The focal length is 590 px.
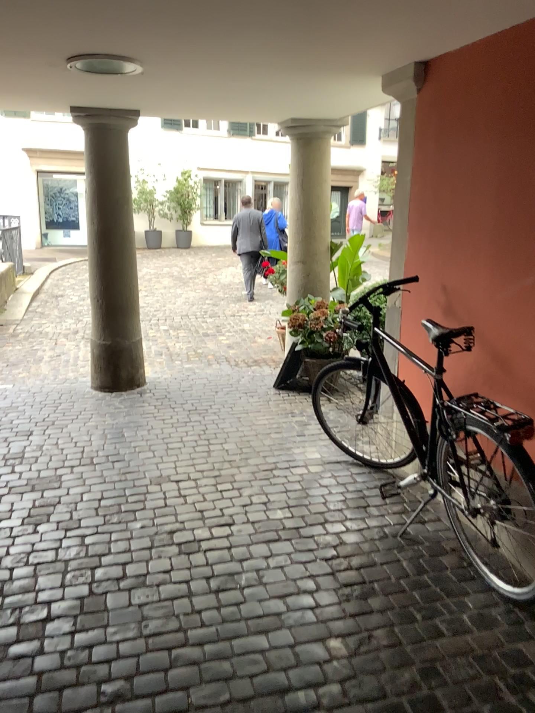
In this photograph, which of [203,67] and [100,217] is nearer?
[203,67]

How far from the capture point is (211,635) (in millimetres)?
2035

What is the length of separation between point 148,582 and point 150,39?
7.32ft

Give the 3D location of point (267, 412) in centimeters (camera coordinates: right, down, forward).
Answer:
(1, 47, 437)

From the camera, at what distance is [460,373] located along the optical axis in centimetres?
273

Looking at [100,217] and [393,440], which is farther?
[100,217]

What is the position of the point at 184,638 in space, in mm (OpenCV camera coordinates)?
(-281, 987, 2018)

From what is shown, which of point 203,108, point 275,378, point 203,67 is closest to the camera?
point 203,67

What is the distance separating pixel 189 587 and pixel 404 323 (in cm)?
182

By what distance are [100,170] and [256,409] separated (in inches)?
85.2

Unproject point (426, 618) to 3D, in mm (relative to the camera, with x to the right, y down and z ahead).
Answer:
(574, 969, 2125)

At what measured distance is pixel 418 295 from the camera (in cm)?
311

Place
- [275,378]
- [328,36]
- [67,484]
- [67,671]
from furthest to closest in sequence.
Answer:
[275,378]
[67,484]
[328,36]
[67,671]

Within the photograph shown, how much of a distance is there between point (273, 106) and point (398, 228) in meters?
1.35

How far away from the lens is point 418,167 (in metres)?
3.06

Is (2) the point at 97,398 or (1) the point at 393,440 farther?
(2) the point at 97,398

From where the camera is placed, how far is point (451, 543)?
2.61m

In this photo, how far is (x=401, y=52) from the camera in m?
2.71

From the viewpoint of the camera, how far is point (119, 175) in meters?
4.53

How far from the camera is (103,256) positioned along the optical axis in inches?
183

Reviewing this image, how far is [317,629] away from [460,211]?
187cm

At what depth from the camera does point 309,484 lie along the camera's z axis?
3.19 m

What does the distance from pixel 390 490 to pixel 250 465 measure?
825 mm
